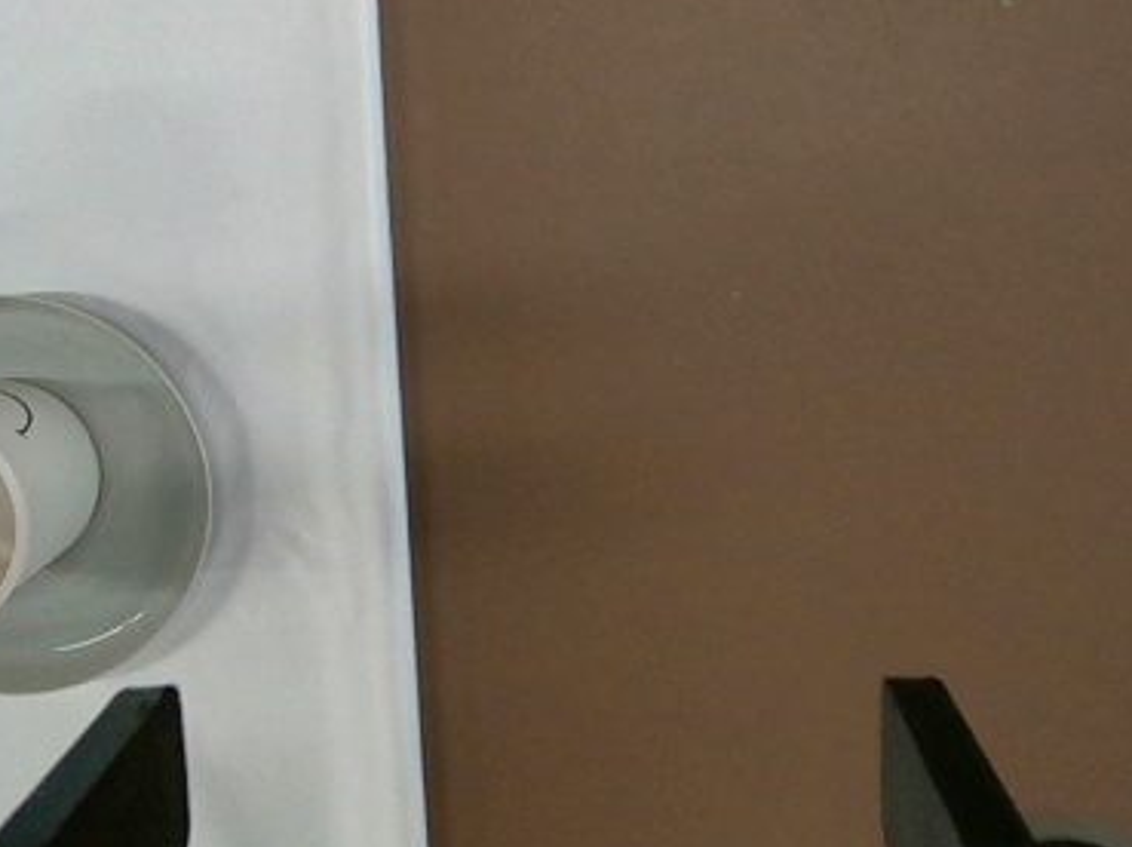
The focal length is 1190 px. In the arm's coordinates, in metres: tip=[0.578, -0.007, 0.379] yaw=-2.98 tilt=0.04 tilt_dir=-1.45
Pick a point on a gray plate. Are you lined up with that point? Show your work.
Gray plate: at (108, 590)
Where the gripper would land: (579, 340)
Gap right in the picture ≈ -0.218 m
Gap up in the picture ≈ -0.113 m
Picture right, in the arm's axes = (cos(yaw), sin(yaw)) = (cos(-2.98), sin(-2.98)) = (-0.987, -0.161)
Picture up, in the arm's axes = (-sin(yaw), cos(yaw)) = (0.161, -0.987)
Move = gap right * picture right + gap up * picture up = -0.218 * (-0.987, -0.161) + (-0.113) * (0.161, -0.987) = (0.197, 0.147) m
Target = tip + move = (0.578, -0.007) + (0.197, 0.147) = (0.775, 0.140) m
Distance to move = sqrt(0.197^2 + 0.147^2) = 0.246 m
Lined up (within 0.02 m)? 0.246 >= 0.02, so no
